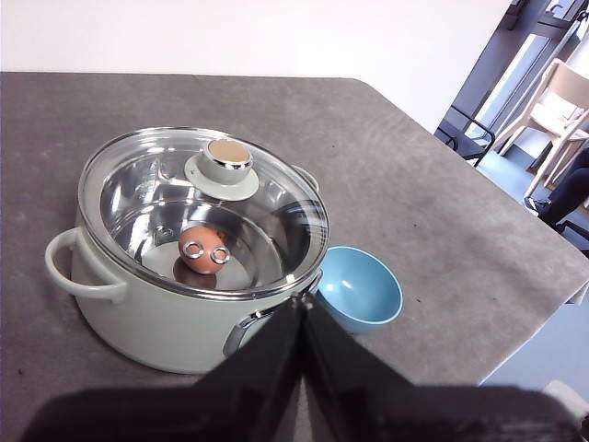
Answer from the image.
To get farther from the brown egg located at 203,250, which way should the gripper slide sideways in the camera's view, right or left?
Right.
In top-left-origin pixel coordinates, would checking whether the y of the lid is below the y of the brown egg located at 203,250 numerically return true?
Yes.
